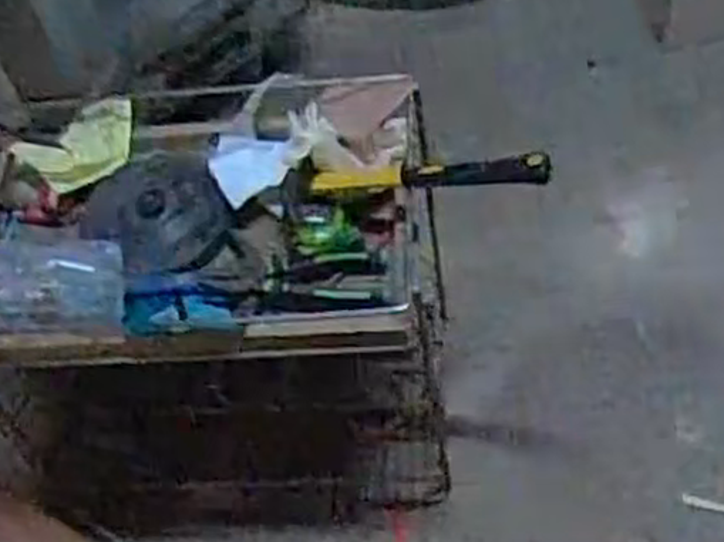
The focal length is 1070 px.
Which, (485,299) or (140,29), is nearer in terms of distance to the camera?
(485,299)

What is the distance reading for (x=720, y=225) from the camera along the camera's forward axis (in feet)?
4.640

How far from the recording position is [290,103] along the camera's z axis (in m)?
1.064

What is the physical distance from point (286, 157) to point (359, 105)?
3.61 inches

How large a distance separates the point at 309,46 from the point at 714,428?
2.595 feet

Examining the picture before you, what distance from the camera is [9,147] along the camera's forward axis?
107.9cm

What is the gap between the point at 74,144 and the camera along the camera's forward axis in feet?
3.564

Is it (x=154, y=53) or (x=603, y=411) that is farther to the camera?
(x=154, y=53)

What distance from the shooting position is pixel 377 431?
128.1cm

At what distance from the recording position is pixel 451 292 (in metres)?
1.352

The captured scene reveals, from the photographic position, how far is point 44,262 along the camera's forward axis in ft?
3.117

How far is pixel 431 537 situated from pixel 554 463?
0.565 feet

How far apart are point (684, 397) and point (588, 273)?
195mm

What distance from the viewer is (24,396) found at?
1.163 m

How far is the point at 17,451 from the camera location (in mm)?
1191

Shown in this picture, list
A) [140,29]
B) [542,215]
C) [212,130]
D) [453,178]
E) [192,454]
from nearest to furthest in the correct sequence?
[453,178], [212,130], [192,454], [542,215], [140,29]

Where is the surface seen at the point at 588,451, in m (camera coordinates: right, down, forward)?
(0.269, 0.215, 1.277)

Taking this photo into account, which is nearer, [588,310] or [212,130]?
[212,130]

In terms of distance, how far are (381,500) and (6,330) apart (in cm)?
50.0

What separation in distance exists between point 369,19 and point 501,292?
50.6 centimetres

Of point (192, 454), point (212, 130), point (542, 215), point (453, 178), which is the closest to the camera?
point (453, 178)

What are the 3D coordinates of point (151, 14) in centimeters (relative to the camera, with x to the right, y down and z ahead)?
(-30.1, -36.6, 153.4)

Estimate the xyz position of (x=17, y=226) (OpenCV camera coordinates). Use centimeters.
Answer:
(-34.8, -4.5, 107.7)
